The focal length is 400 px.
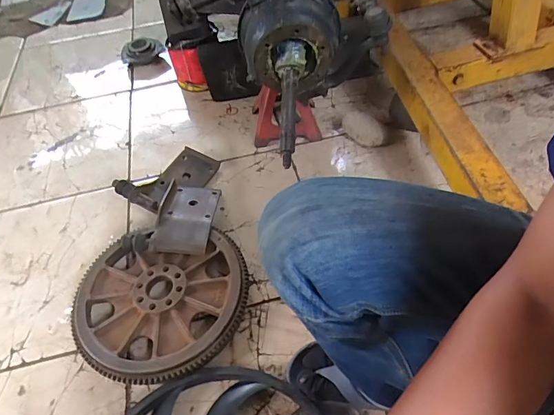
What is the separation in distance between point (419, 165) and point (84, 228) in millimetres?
782

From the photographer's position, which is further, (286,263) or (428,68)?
(428,68)

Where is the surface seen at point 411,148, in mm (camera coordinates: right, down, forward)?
(330, -145, 974)

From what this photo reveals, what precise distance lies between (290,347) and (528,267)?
1.617ft

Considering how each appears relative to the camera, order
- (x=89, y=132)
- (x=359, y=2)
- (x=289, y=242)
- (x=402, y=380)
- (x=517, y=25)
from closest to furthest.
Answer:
(x=289, y=242) → (x=402, y=380) → (x=359, y=2) → (x=517, y=25) → (x=89, y=132)

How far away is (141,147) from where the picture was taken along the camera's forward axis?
3.427 ft

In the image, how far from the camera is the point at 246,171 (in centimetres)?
97.7

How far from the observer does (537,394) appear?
27.8cm

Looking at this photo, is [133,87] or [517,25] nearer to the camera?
[517,25]

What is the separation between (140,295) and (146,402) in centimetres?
18.0

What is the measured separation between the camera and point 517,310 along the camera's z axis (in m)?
0.276

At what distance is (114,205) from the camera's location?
3.066 ft

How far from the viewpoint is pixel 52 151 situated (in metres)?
1.063

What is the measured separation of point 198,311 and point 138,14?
115.6 centimetres

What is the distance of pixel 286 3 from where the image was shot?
646 millimetres

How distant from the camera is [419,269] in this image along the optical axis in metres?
0.329

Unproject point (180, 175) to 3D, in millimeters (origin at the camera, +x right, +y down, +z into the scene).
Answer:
(-231, -77, 960)

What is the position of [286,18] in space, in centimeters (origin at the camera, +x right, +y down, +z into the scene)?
(1.6, -30.3, 63.6)

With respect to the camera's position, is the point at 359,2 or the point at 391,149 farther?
the point at 391,149

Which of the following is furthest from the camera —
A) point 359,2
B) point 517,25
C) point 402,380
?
point 517,25

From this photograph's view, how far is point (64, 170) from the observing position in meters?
1.018

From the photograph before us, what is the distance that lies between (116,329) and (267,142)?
0.560 meters

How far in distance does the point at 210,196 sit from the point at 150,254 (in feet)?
0.594
